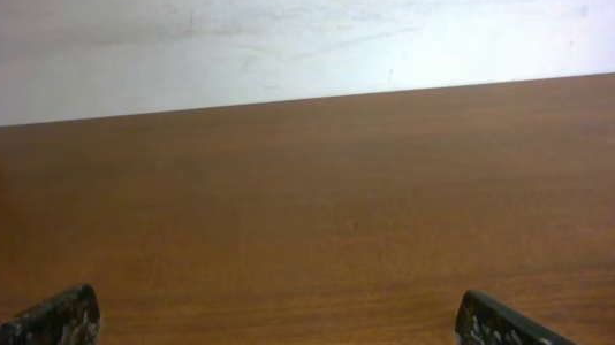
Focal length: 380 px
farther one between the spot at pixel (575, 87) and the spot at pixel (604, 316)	The spot at pixel (575, 87)
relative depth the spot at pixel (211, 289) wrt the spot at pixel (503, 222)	-1.8 inches
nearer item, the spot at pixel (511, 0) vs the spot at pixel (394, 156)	The spot at pixel (394, 156)
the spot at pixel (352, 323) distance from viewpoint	10.4 inches
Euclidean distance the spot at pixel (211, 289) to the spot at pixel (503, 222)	10.3 inches
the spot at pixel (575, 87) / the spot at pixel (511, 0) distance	6.3 inches
